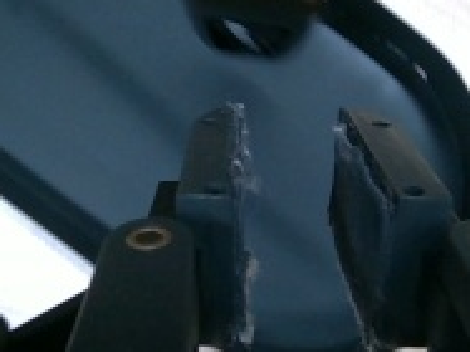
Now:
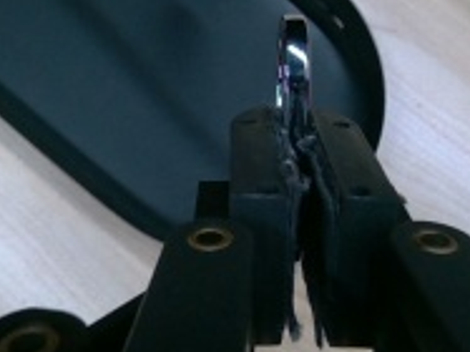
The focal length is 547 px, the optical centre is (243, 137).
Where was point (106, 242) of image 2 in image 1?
hidden
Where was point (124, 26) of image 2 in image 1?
[172, 97]
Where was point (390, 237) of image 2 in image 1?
on the gripper
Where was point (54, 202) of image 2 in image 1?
hidden
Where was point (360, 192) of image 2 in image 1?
on the gripper
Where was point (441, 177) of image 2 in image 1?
out of view
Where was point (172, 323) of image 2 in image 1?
on the gripper
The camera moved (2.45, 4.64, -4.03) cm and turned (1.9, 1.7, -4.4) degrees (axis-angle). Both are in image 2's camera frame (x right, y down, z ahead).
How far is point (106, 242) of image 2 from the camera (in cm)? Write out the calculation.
Same point in image 1: hidden, so can't triangulate
Depth by eye ≈ 27.8 cm
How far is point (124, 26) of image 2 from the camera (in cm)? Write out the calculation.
Same point in image 1: (172, 97)
Lens distortion: small
Corrected for the turn = (172, 97) rotated by (-1.9, -1.7, 4.4) degrees = (158, 109)
Disparity in y = 109 − 26 = 83 px
Pixels from centre = 109 − 137 = -28 px
Depth = (focal length × move down − pixels from centre × move ahead) / disparity = (547 × 4.64 − (-28) × (-4.03)) / 83 = (2538.08 − 112.84) / 83 = 2425.24 / 83 = 29.2 cm
